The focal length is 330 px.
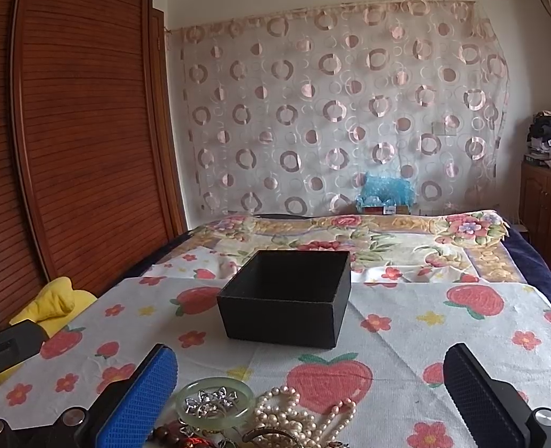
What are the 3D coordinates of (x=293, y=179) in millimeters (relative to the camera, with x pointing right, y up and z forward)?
(124, 313, 2268)

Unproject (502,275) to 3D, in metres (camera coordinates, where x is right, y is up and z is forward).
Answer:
(0.735, -0.153, 0.869)

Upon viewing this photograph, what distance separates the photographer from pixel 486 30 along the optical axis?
5.106 ft

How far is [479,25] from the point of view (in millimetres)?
1560

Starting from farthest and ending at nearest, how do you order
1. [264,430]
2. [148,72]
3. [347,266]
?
[148,72] > [347,266] > [264,430]

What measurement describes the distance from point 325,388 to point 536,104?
237.7cm

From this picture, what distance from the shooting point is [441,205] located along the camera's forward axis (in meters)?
1.999

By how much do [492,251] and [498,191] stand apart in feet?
3.645

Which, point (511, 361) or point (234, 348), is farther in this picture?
point (234, 348)

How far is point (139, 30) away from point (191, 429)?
1.542 m

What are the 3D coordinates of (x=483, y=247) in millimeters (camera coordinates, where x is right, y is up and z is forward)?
(806, -75, 1089)

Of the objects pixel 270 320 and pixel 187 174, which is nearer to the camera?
pixel 270 320

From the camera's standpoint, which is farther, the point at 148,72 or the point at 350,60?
the point at 350,60

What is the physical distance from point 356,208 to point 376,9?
55.06 inches

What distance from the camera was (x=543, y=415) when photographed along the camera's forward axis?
0.048 metres

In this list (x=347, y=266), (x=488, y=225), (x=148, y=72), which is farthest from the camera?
(x=148, y=72)

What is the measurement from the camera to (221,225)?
1578mm

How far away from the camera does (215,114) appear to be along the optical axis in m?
2.275

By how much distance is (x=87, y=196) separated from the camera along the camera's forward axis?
1.026 metres

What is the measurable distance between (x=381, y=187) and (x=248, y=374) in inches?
77.67

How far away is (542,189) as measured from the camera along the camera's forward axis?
4.901ft

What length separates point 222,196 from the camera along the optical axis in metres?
2.457

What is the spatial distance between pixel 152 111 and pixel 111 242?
2.043ft
